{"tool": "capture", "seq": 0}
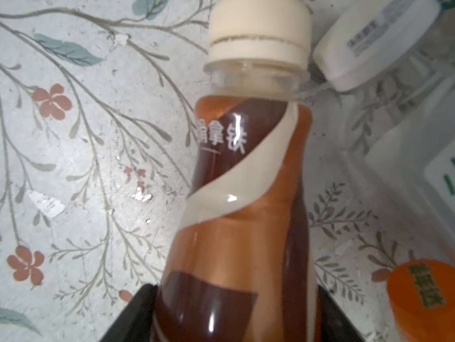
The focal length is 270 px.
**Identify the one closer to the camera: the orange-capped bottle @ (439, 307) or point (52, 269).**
the orange-capped bottle @ (439, 307)

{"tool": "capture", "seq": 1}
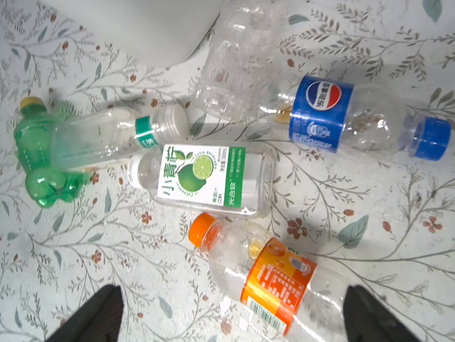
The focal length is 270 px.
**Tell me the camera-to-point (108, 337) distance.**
9.8 centimetres

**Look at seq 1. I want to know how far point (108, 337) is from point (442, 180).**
25.3 centimetres

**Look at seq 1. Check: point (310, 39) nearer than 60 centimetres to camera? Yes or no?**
yes

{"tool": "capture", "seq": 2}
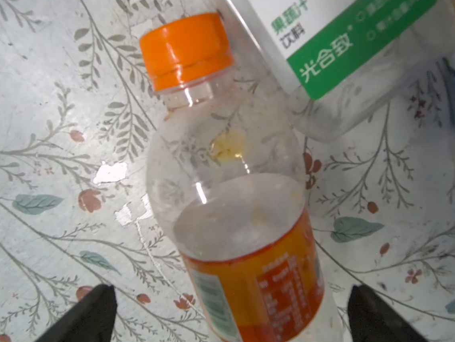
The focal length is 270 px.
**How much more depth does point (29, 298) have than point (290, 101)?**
6.6 centimetres

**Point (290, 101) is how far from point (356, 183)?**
8.2 centimetres

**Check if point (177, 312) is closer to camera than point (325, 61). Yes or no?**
no

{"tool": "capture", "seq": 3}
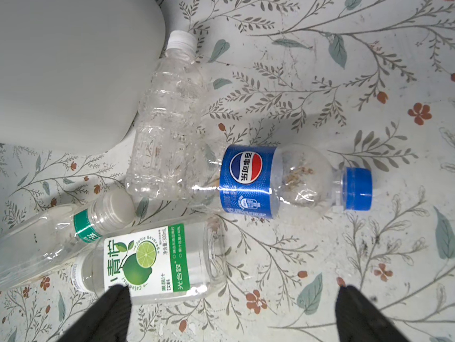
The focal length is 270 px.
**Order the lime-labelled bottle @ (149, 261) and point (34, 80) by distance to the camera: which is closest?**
point (34, 80)

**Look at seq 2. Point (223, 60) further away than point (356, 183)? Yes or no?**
no

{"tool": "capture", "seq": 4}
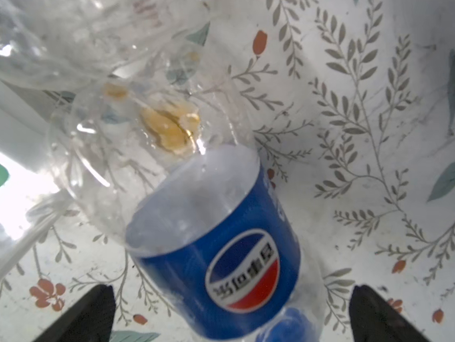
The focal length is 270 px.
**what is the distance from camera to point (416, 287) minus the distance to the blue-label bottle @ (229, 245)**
9.7 centimetres

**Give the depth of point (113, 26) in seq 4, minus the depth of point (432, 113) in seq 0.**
2.5 centimetres

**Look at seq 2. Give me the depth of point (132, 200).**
14.6 centimetres

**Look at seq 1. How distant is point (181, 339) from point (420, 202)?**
26.2 centimetres

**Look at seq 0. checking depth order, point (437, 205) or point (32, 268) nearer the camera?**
point (437, 205)

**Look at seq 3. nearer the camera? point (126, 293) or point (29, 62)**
point (126, 293)

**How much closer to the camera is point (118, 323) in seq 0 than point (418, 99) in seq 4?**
6.3 centimetres

